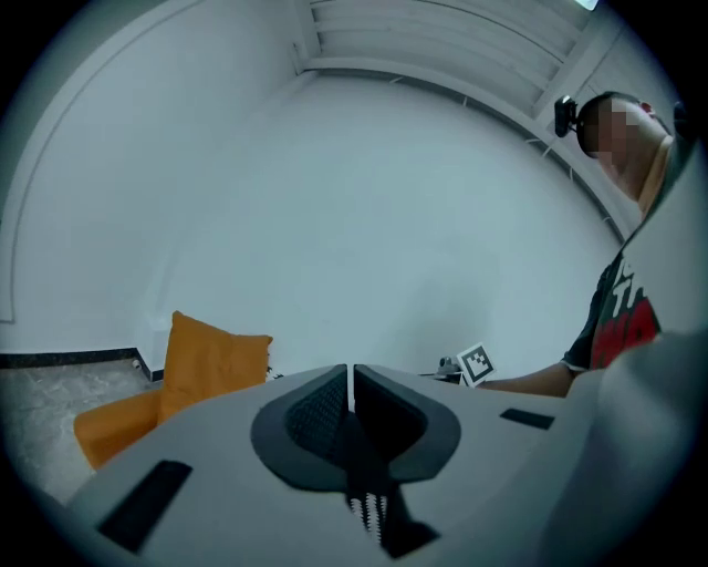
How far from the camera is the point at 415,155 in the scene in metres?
0.66

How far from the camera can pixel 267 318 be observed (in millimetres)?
634

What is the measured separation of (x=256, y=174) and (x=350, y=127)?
1.820ft

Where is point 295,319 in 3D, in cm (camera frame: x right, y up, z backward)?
(-22.4, -14.4, -63.1)

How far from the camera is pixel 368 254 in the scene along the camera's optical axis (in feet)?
2.10

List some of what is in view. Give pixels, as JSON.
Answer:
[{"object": "cushion", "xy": [211, 360]}]

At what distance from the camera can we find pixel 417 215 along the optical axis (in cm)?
63.6

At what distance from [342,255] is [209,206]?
0.79 metres

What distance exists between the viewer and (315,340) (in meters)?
0.62

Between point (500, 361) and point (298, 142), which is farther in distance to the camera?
point (298, 142)

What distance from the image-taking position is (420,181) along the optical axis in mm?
649

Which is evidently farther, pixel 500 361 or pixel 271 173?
pixel 271 173

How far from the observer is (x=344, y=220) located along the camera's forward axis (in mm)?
658

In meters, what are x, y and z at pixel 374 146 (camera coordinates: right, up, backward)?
(0.106, 0.669, -0.683)

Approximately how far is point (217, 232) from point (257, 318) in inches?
19.20

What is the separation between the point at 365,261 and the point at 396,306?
205mm

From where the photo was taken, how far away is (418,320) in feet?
1.96
